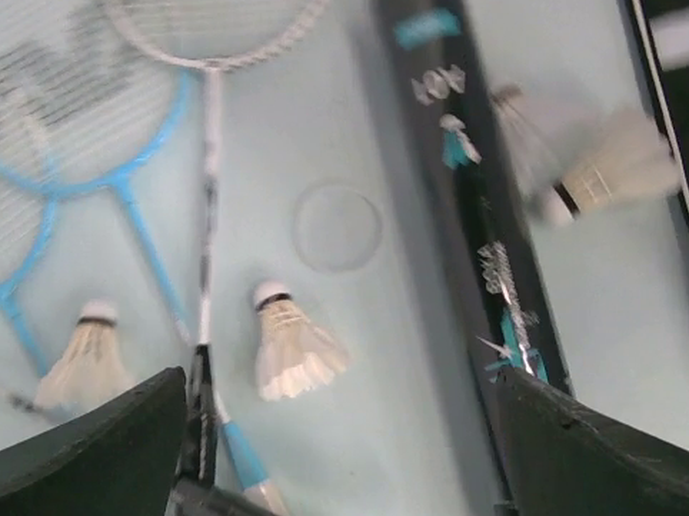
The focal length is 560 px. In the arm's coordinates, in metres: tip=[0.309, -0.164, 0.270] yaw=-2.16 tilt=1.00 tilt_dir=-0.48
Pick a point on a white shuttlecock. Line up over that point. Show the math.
White shuttlecock: at (300, 359)
Spot straight below the gripper: (403, 377)
Error right in the image ~ -0.067 m
Error up in the image ~ 0.013 m
Image right, in the arm's axes = (cos(yaw), sin(yaw)) = (cos(-2.16), sin(-2.16)) = (-0.556, -0.831)
Image up, in the arm's axes = (-sin(yaw), cos(yaw)) = (0.831, -0.556)
Move = error right * image right + error up * image up = -0.067 * (-0.556, -0.831) + 0.013 * (0.831, -0.556) = (0.048, 0.048) m
Target = tip + move = (0.309, -0.164) + (0.048, 0.048) = (0.357, -0.116) m
Distance to move = sqrt(0.048**2 + 0.048**2) = 0.068 m
Lined up to begin with (within 0.02 m)? 0.068 >= 0.02, so no
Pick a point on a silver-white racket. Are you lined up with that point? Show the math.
Silver-white racket: at (210, 20)
Spot straight below the gripper: (403, 377)
Error right in the image ~ -0.145 m
Error up in the image ~ 0.278 m
Image right, in the arm's axes = (cos(yaw), sin(yaw)) = (cos(-2.16), sin(-2.16)) = (-0.556, -0.831)
Image up, in the arm's axes = (-sin(yaw), cos(yaw)) = (0.831, -0.556)
Move = error right * image right + error up * image up = -0.145 * (-0.556, -0.831) + 0.278 * (0.831, -0.556) = (0.312, -0.034) m
Target = tip + move = (0.309, -0.164) + (0.312, -0.034) = (0.621, -0.198) m
Distance to move = sqrt(0.312**2 + (-0.034)**2) = 0.314 m
Lined up (within 0.02 m)? 0.314 >= 0.02, so no
